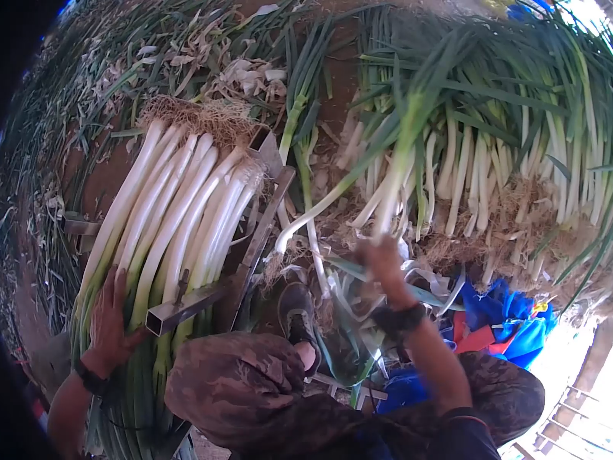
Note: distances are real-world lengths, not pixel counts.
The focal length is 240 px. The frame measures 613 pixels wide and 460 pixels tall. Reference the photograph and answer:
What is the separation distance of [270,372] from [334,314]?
41.1 centimetres

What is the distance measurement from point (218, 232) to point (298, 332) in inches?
13.69

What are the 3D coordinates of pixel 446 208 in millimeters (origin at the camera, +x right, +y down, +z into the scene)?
(383, -61, 568)

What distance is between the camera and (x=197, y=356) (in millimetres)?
221

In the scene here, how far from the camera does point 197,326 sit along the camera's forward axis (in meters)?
0.38

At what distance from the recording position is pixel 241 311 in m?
0.65

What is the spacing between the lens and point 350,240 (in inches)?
22.72

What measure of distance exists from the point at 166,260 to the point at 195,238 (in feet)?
0.22

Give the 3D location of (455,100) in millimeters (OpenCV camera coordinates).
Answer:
(415, -390, 509)

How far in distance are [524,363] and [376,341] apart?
2.298ft

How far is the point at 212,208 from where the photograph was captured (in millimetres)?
399

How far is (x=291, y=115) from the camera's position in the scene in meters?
0.63

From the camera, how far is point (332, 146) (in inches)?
27.19

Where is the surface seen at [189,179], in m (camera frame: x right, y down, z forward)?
(-0.212, -0.089, 0.380)

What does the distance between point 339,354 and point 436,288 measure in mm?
367

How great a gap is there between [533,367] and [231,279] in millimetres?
1538

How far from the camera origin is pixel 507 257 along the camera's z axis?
0.52m

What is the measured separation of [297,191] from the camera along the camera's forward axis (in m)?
0.66
